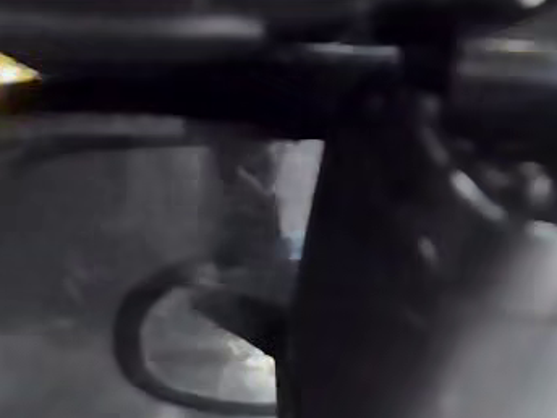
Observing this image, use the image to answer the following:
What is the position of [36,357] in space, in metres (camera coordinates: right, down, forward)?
(-0.055, 0.034, 0.106)

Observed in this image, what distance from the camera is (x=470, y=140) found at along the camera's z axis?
0.054 meters

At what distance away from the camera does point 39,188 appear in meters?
0.092

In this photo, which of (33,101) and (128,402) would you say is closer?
(33,101)

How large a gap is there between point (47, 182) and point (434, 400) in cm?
7.6

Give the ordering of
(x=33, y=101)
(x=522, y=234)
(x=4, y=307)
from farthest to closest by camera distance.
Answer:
(x=4, y=307), (x=33, y=101), (x=522, y=234)

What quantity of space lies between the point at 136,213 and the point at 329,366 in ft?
0.167

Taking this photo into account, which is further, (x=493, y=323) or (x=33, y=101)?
(x=33, y=101)

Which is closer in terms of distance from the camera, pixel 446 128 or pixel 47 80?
pixel 446 128

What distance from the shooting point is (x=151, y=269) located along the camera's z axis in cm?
10.4

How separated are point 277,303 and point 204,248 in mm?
22

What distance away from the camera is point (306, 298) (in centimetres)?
7.3

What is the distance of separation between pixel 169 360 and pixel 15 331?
3.6 cm

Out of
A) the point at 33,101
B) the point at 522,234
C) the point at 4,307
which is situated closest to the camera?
the point at 522,234

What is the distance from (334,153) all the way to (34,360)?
0.086 m

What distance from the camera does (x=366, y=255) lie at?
0.059 meters

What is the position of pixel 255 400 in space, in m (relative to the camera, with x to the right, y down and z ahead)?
(-0.006, 0.048, 0.125)

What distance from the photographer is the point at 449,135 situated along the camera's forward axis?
0.174 ft

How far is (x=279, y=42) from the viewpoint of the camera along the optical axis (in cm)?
6.0

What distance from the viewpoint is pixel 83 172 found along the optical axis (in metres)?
0.092

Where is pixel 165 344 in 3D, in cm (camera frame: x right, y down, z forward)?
(-2.6, 3.2, 11.3)

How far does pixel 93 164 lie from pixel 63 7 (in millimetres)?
48

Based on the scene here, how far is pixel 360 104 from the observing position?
0.207ft
